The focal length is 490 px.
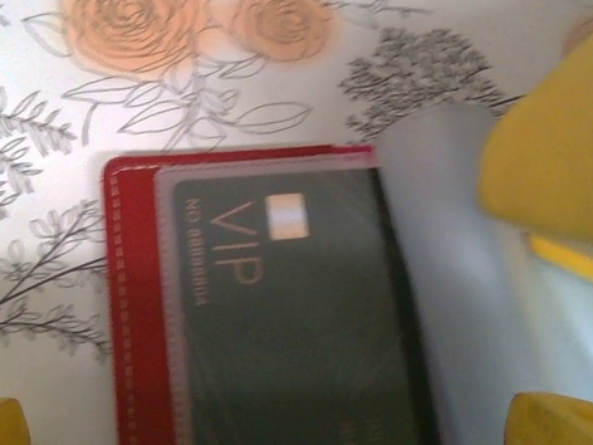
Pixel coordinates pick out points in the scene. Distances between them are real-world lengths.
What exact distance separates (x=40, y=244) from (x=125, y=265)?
2.3cm

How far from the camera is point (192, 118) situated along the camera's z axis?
0.419 ft

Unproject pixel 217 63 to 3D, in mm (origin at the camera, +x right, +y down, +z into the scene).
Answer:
(-22, -43, 133)

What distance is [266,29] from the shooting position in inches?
5.48

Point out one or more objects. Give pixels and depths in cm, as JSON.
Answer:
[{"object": "card holder", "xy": [131, 351], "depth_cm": 10.3}, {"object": "dark credit card", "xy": [305, 363], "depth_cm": 10.8}]

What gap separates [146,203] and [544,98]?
81 millimetres

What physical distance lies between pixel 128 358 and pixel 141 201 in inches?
1.40

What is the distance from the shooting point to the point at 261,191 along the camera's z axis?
0.117 metres

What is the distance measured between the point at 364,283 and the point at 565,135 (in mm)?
58

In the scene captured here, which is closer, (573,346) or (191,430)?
(191,430)

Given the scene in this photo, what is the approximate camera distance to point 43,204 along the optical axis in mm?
115

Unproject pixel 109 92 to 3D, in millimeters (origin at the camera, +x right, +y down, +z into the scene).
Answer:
(-49, -34, 125)

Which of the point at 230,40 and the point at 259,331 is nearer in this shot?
the point at 259,331

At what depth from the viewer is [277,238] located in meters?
0.114

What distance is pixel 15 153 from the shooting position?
11.6cm

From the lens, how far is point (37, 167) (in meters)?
0.117

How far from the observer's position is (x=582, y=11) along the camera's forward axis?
6.39 inches
